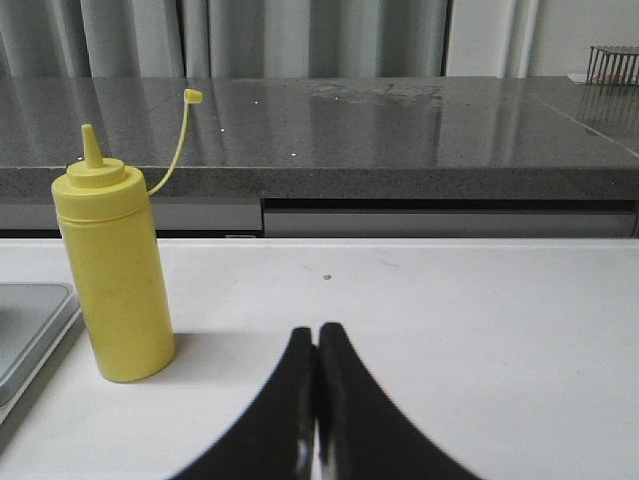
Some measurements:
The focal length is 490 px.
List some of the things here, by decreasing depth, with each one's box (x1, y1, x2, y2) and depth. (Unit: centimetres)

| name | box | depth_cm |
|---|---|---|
| black wire basket | [586, 46, 639, 86] | 100.7 |
| gray metal tray | [0, 283, 79, 407] | 41.9 |
| yellow mustard bottle | [52, 125, 176, 382] | 33.3 |

